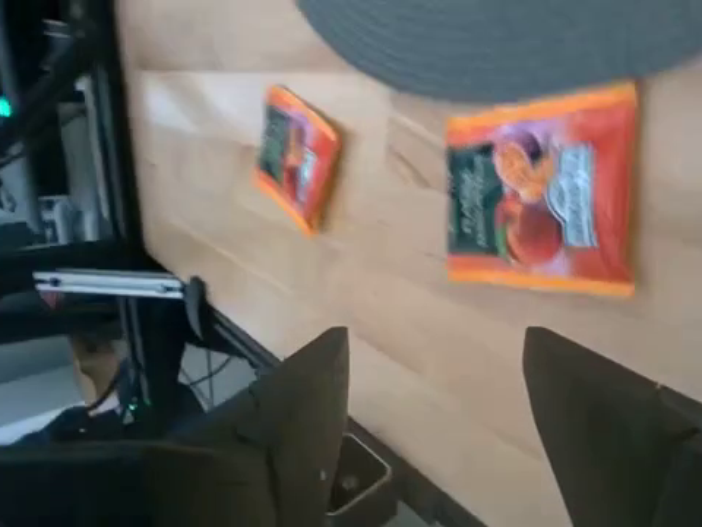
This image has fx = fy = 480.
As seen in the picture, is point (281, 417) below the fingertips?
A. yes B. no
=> A
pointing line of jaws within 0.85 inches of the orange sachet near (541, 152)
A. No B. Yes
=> A
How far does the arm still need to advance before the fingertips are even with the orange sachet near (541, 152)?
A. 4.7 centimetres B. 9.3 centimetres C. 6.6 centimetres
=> C
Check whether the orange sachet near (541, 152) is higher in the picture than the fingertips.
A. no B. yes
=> B
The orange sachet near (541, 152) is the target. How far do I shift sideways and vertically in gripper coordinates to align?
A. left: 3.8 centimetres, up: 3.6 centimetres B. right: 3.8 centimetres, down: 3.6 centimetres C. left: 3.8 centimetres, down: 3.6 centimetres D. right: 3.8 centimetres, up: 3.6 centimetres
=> D
